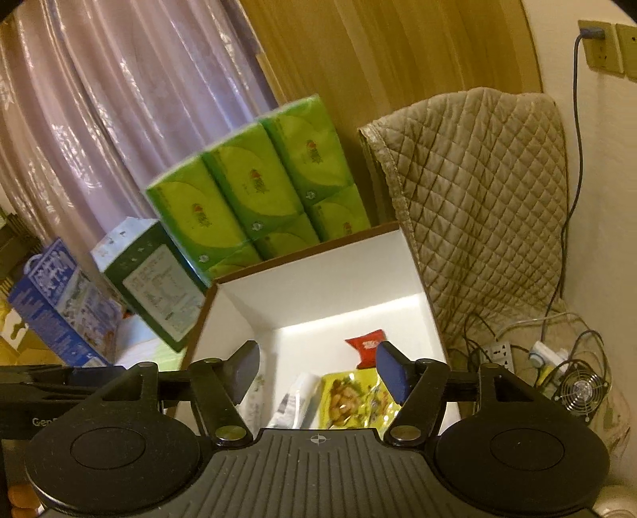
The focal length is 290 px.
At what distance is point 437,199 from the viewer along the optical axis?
1.502 ft

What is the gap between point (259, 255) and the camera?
397mm

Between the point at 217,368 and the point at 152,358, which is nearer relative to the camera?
the point at 217,368

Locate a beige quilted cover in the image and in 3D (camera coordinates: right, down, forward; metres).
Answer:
(477, 191), at (0.280, -0.147, 0.451)

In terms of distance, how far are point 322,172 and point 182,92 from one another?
43.83 inches

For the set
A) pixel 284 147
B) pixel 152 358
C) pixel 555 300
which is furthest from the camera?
pixel 555 300

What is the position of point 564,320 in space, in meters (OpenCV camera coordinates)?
(0.608, 0.110, 0.542)

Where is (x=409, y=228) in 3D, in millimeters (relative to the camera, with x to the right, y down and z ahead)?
(156, -80, 481)

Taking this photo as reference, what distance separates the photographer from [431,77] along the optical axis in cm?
39.0

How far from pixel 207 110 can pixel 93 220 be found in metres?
0.89

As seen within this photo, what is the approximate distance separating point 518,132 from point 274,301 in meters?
0.50

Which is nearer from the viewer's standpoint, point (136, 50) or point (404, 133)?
point (404, 133)

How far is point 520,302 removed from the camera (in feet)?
1.97

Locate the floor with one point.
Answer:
(614,412)

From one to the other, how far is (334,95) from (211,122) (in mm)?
963

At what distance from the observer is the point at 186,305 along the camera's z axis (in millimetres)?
480

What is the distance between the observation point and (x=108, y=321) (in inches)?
23.99

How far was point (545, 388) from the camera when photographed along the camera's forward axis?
1.488 ft

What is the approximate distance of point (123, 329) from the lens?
62.7 cm
